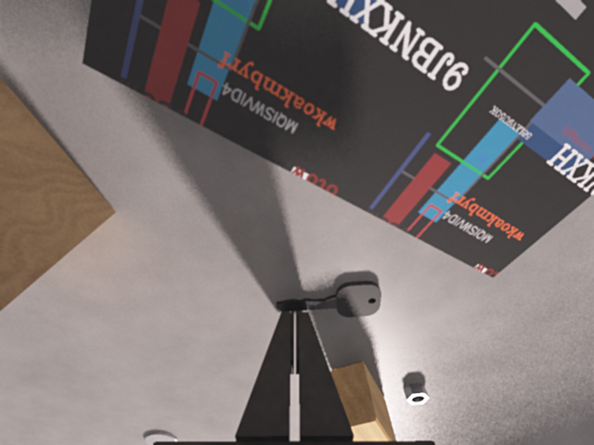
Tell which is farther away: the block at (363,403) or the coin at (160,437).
coin
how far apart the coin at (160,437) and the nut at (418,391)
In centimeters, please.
19.6
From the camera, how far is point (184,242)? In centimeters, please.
12.4
